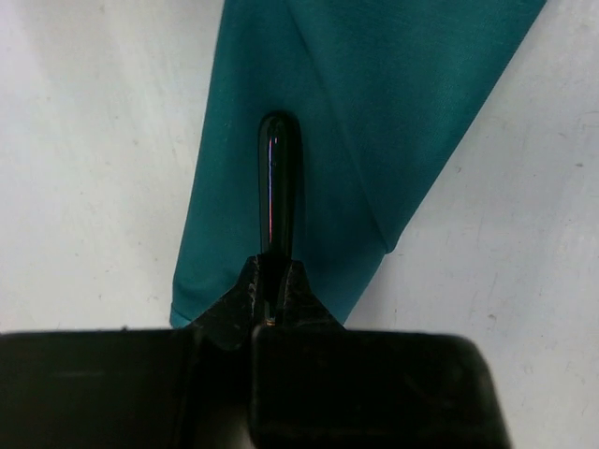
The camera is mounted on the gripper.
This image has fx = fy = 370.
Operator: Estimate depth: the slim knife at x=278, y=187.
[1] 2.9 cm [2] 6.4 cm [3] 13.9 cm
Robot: 3
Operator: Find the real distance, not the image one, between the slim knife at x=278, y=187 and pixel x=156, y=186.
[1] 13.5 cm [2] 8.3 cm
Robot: 2
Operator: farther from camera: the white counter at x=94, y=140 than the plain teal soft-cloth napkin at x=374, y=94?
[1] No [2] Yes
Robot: 2
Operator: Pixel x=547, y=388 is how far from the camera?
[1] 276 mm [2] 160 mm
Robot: 2
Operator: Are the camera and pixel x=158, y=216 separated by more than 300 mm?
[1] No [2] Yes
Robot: 1
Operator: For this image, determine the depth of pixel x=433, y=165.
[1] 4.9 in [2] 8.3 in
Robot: 1
